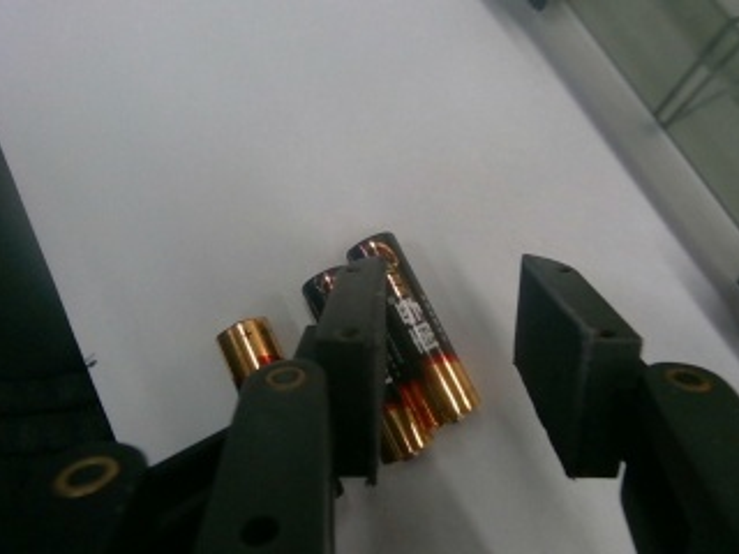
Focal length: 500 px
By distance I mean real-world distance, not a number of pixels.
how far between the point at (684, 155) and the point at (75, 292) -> 17.7 cm.
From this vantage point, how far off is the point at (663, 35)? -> 10.9 cm.
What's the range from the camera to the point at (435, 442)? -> 13.0 cm.
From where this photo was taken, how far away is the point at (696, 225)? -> 12.8 cm.
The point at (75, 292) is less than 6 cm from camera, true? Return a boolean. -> False
